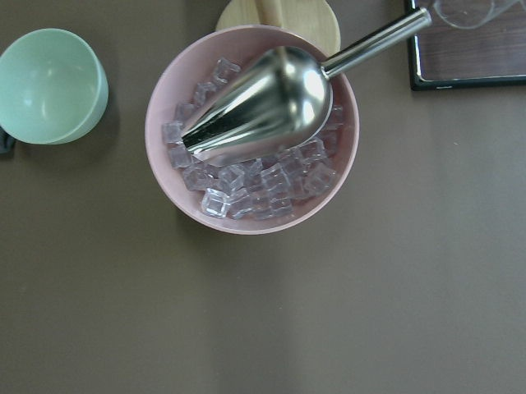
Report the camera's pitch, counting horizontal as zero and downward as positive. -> 81°
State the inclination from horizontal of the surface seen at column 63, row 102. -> 5°
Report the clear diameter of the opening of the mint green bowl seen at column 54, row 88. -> 0.127 m
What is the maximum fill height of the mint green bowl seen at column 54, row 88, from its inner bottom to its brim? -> 0.046 m
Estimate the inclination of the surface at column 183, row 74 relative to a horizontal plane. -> 76°
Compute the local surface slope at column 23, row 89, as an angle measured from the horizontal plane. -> 54°
